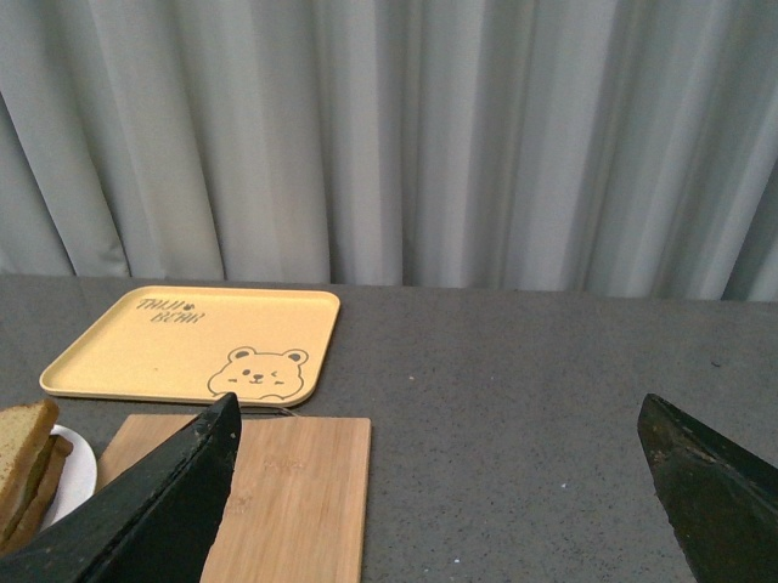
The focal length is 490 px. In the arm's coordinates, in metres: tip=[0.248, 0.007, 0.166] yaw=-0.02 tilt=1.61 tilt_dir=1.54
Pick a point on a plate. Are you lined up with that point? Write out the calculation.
Plate: pixel (79, 473)
Going straight down, the gripper lands: below the picture
Offset right in the picture ≈ -0.272 m
Offset up in the picture ≈ 0.207 m
Picture right, in the arm's axes = (cos(yaw), sin(yaw)) = (cos(-0.02), sin(-0.02)) = (1.000, -0.020)
Picture up, in the arm's axes = (-sin(yaw), cos(yaw)) = (0.020, 1.000)
Move = offset right · picture right + offset up · picture up = -0.272 · (1.000, -0.020) + 0.207 · (0.020, 1.000) = (-0.268, 0.212) m
Target = tip + move = (0.248, 0.007) + (-0.268, 0.212) = (-0.020, 0.219) m
Length of the move = √((-0.268)² + 0.212²) = 0.342 m
Lined up (within 0.02 m)? 0.342 ≥ 0.02, so no
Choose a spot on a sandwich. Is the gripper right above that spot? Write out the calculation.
Sandwich: pixel (33, 454)
Going straight down, the gripper lands: below the picture
Offset right in the picture ≈ -0.285 m
Offset up in the picture ≈ 0.189 m
Picture right, in the arm's axes = (cos(yaw), sin(yaw)) = (cos(-0.02), sin(-0.02)) = (1.000, -0.020)
Picture up, in the arm's axes = (-sin(yaw), cos(yaw)) = (0.020, 1.000)
Move = offset right · picture right + offset up · picture up = -0.285 · (1.000, -0.020) + 0.189 · (0.020, 1.000) = (-0.281, 0.195) m
Target = tip + move = (0.248, 0.007) + (-0.281, 0.195) = (-0.033, 0.202) m
Length of the move = √((-0.281)² + 0.195²) = 0.342 m
Lined up (within 0.02 m)? 0.342 ≥ 0.02, so no
